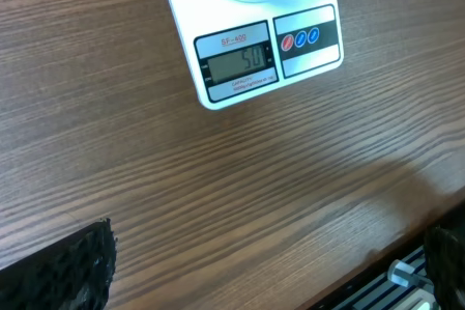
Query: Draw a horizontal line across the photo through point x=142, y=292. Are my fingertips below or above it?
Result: Above.
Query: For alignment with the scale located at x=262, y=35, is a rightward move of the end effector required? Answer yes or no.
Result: No.
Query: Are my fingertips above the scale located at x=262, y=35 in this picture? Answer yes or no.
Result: No.
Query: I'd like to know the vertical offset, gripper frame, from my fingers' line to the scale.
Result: Up by 1.3 cm.
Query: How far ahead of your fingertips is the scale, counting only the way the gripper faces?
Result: 22.3 cm.
